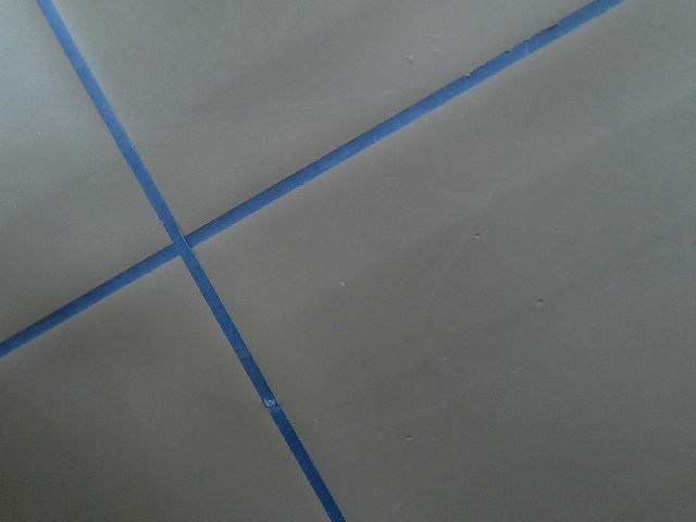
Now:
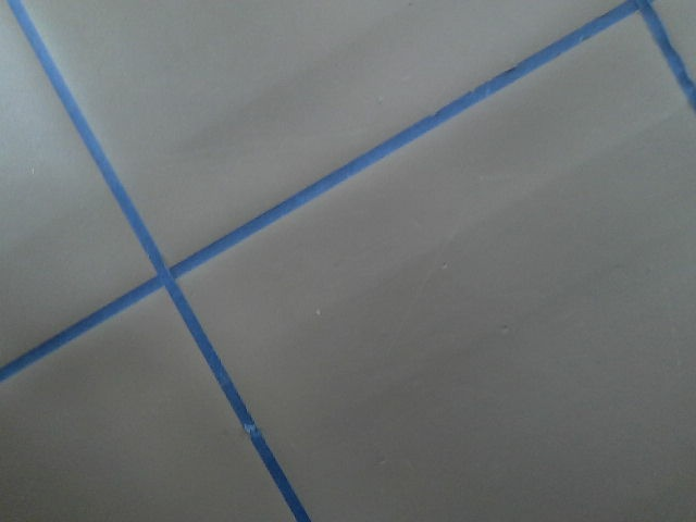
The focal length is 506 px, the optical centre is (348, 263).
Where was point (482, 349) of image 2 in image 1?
[513, 324]
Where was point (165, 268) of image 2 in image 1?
[181, 235]
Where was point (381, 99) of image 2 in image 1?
[411, 57]
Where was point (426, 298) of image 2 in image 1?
[456, 270]
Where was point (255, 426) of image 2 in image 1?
[275, 401]
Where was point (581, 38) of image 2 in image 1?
out of view
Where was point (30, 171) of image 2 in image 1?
[37, 132]
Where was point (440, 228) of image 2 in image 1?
[472, 197]
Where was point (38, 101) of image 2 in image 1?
[44, 57]
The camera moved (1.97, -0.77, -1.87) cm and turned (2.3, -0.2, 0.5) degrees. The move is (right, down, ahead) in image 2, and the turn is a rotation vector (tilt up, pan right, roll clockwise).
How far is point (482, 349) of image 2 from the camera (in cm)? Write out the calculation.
Same point in image 1: (513, 324)
Lens distortion: small
Corrected for the turn = (513, 324) rotated by (-2.3, 0.2, -0.5) degrees = (517, 343)
Shift in x = 517 - 482 = 35 px
Pixels from centre = 517 - 348 = 169 px
Depth = (focal length * move right - pixels from centre * move ahead) / shift = (506 * 1.97 - 169 * (-1.87)) / 35 = (996.82 - (-316.03)) / 35 = 1312.85 / 35 = 37.5 cm
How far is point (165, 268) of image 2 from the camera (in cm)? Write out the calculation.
Same point in image 1: (181, 235)
Lens distortion: small
Corrected for the turn = (181, 235) rotated by (-2.3, 0.2, -0.5) degrees = (183, 257)
Shift in x = 183 - 165 = 18 px
Pixels from centre = 183 - 348 = -165 px
Depth = (focal length * move right - pixels from centre * move ahead) / shift = (506 * 1.97 - (-165) * (-1.87)) / 18 = (996.82 - 308.55) / 18 = 688.27 / 18 = 38.2 cm
